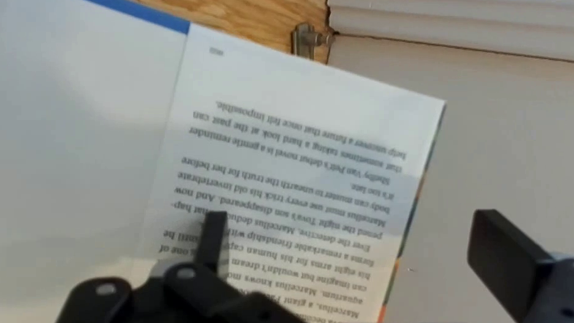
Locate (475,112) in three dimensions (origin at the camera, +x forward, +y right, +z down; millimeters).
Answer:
(306, 124, -32)

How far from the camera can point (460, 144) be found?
313mm

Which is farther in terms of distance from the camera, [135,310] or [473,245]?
[473,245]

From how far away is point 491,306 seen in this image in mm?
303

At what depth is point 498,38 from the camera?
0.286 metres

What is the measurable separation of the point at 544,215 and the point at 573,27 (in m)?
0.111

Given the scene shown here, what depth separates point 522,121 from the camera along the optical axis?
0.291m

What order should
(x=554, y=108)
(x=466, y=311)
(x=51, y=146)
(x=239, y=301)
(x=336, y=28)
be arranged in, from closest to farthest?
(x=239, y=301)
(x=51, y=146)
(x=554, y=108)
(x=466, y=311)
(x=336, y=28)

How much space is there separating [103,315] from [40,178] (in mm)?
66

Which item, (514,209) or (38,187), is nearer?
(38,187)

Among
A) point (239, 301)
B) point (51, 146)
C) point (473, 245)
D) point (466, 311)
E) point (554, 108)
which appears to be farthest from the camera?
point (466, 311)

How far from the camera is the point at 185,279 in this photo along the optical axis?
110 mm

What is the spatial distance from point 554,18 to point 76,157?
0.259 m

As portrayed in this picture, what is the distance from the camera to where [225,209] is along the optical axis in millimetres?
154

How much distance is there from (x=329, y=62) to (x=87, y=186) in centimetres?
25.3

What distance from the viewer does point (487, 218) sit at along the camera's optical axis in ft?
0.490

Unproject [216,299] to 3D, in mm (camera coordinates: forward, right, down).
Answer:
(99, -16, 31)

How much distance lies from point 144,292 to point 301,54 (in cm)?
24.0

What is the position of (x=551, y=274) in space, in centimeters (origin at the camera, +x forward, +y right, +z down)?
(11.5, 6.6, 2.8)

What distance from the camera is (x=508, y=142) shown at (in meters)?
0.296

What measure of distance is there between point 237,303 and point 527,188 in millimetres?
255

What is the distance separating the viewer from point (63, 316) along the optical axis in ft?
0.311
